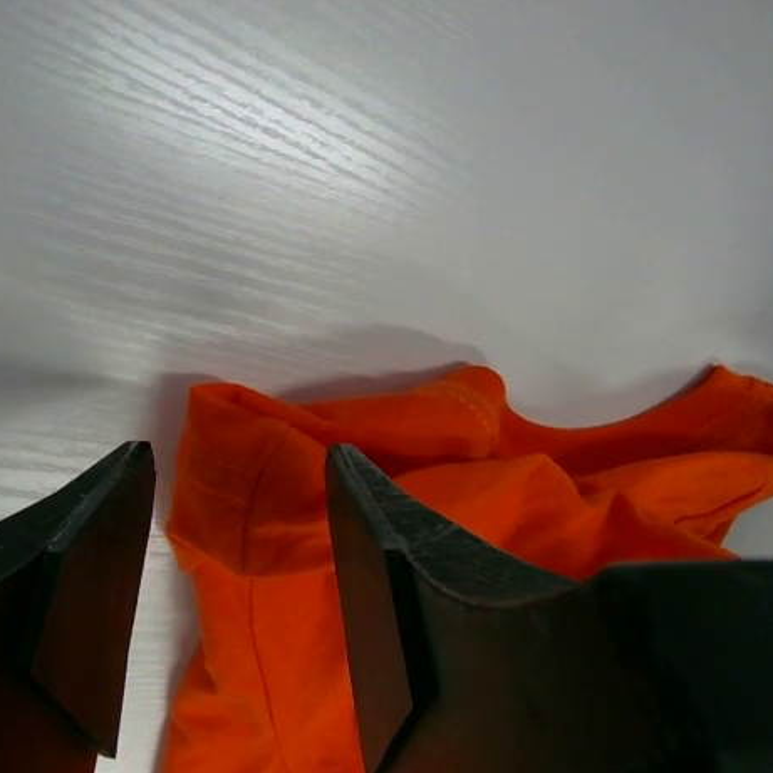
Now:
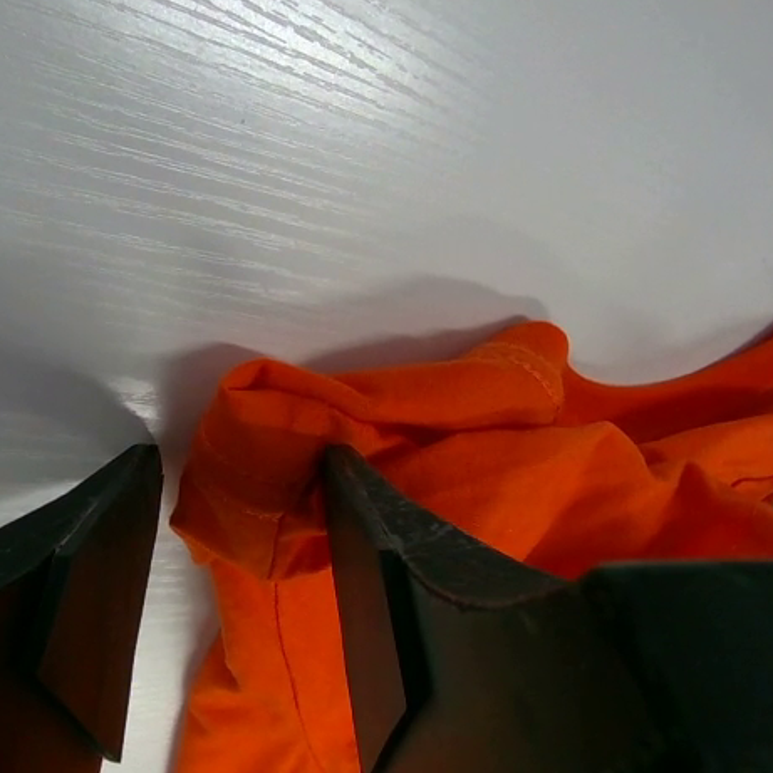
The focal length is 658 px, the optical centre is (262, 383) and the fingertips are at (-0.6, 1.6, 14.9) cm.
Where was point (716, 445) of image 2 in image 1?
[645, 479]
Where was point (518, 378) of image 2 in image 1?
[457, 410]
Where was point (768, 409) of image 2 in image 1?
[695, 450]
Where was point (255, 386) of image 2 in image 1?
[231, 405]
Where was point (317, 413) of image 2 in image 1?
[286, 431]
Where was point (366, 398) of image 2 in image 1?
[324, 422]
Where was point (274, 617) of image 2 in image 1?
[249, 624]
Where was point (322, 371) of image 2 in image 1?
[287, 400]
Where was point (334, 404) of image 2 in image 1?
[297, 426]
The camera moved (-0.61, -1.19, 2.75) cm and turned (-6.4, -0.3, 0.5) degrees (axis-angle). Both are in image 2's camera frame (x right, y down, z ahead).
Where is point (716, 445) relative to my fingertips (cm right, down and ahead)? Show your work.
Match in image 1: (645, 479)
Lens distortion: small
Without the rotation = (645, 479) rotated by (6.4, 0.3, -0.5) degrees = (646, 402)
Parallax in x = 646 − 716 = -70 px
Pixels from centre = 646 − 262 = 384 px
Depth = (focal length × move right − pixels from centre × move ahead) ÷ parallax = (658 × (-0.61) − 384 × 2.75) ÷ (-70) = (-401.38 − 1056) ÷ (-70) = -1457.38 ÷ (-70) = 20.8 cm
Right of the camera ≈ 14.5 cm
Down from the camera ≈ 2.0 cm
From the fingertips = (right, down, depth) − fingertips = (14.5, 2.0, 20.8) − (-0.6, 1.6, 14.9) = (15.1, 0.4, 5.9) cm
Would closing now pinch that exact spot? no
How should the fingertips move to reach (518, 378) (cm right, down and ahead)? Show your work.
Match in image 1: (457, 410)
Lens distortion: small
Without the rotation = (457, 410) rotated by (6.4, 0.3, -0.5) degrees = (461, 335)
Parallax in x = 461 − 518 = -57 px
Pixels from centre = 461 − 262 = 199 px
Depth = (focal length × move right − pixels from centre × move ahead) ÷ parallax = (658 × (-0.61) − 199 × 2.75) ÷ (-57) = (-401.38 − 547.25) ÷ (-57) = -948.63 ÷ (-57) = 16.6 cm
Right of the camera = (x − centre x) × depth ÷ focal length = (518 − 262) × 16.6 ÷ 658 = 6.5 cm
Down from the camera = (y − centre y) × depth ÷ focal length = (378 − 383) × 16.6 ÷ 658 = -0.1 cm
From the fingertips = (right, down, depth) − fingertips = (6.5, -0.1, 16.6) − (-0.6, 1.6, 14.9) = (7.1, -1.7, 1.7) cm
Would closing now pinch that exact spot? no
